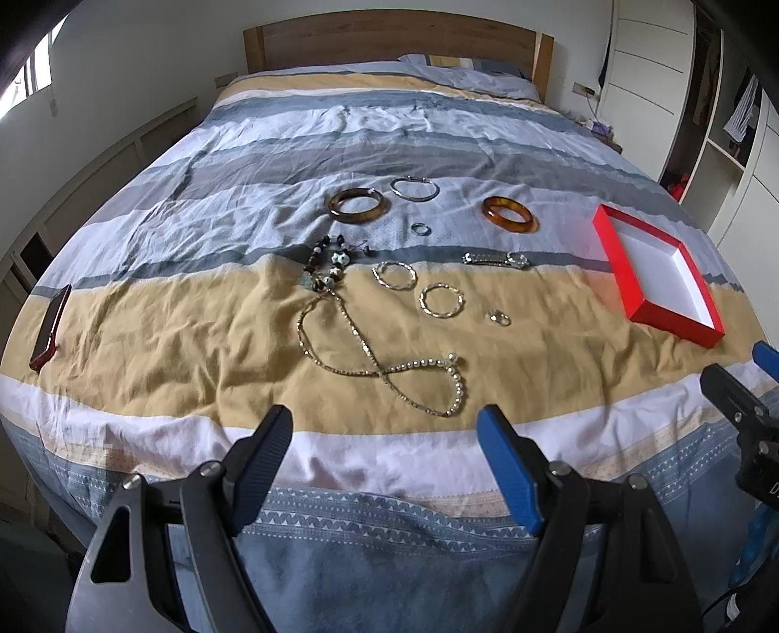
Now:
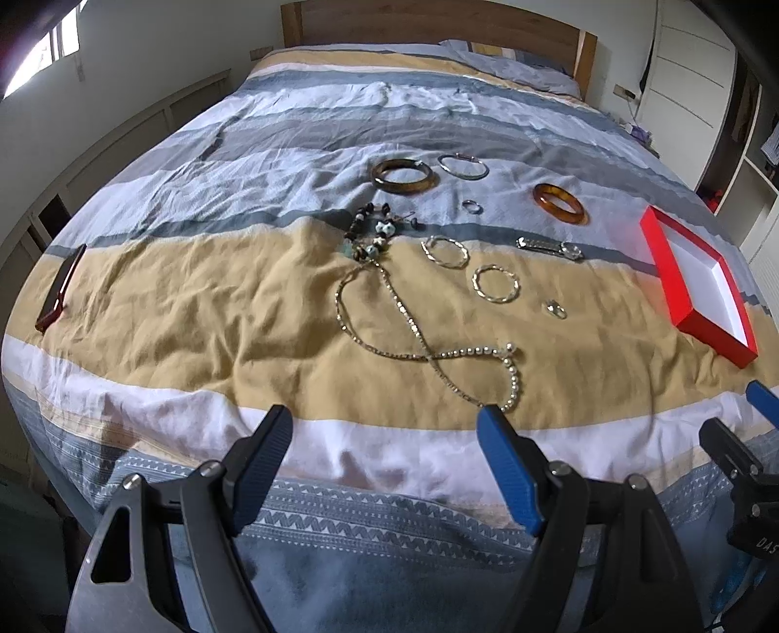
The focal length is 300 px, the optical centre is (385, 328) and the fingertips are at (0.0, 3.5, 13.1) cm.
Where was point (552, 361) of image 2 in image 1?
[494, 366]
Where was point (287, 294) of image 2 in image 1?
[256, 326]
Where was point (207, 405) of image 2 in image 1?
[196, 427]
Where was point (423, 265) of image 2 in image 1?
[374, 290]
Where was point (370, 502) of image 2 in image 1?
[335, 499]
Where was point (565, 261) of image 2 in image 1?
[511, 270]
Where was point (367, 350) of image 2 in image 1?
[327, 370]
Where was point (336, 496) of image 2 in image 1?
[306, 495]
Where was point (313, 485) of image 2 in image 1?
[288, 488]
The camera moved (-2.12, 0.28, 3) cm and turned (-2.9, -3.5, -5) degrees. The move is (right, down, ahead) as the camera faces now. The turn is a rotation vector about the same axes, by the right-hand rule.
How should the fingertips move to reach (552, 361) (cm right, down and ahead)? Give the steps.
In image 1: (494, 366)
Lens distortion: too large to triangulate
Estimated depth ≈ 18.4 cm
Right of the camera ≈ 11.6 cm
Down from the camera ≈ 2.3 cm
Offset = (right, down, depth) − fingertips = (11.6, 2.3, 18.4) − (0.0, 3.5, 13.1) = (11.6, -1.2, 5.3) cm
Would the fingertips close on that exact spot? no
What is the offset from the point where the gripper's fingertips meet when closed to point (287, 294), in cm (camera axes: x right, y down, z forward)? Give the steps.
In image 1: (256, 326)
Lens distortion: small
Corrected for the turn = (256, 326) rotated by (2.9, 3.5, 5) degrees = (278, 301)
Disparity in x = 278 − 287 = -9 px, too small to triangulate
Estimated depth ≈ 21.5 cm
Right of the camera ≈ -7.4 cm
Down from the camera ≈ -2.5 cm
Offset = (right, down, depth) − fingertips = (-7.4, -2.5, 21.5) − (0.0, 3.5, 13.1) = (-7.4, -6.0, 8.4) cm
Would the fingertips close on that exact spot? no
